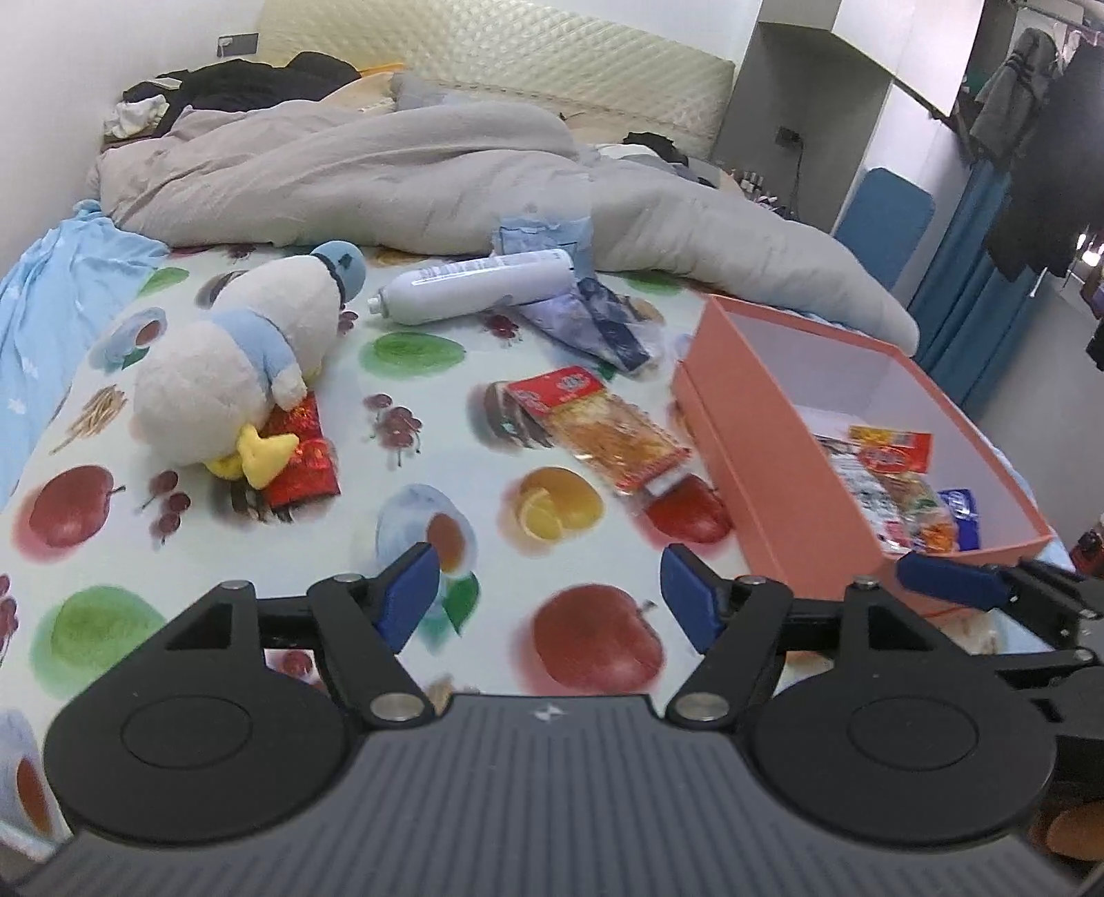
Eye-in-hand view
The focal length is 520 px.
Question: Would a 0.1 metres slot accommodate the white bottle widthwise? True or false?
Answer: True

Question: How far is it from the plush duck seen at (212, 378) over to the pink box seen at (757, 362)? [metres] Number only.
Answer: 0.407

